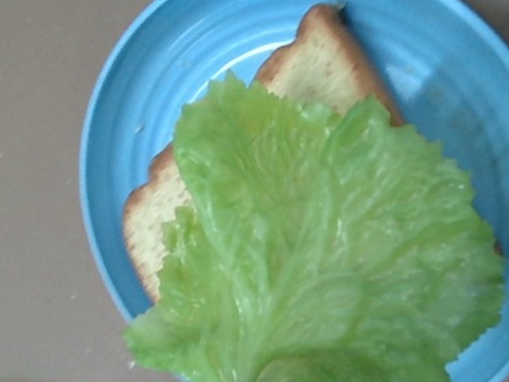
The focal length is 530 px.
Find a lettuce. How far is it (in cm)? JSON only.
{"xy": [332, 270], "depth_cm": 16.0}
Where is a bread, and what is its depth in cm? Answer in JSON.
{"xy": [325, 68], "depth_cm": 18.4}
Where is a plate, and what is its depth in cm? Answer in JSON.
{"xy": [459, 85], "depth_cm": 18.1}
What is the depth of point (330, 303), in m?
0.160
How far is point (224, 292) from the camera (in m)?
0.162
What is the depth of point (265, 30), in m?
0.201
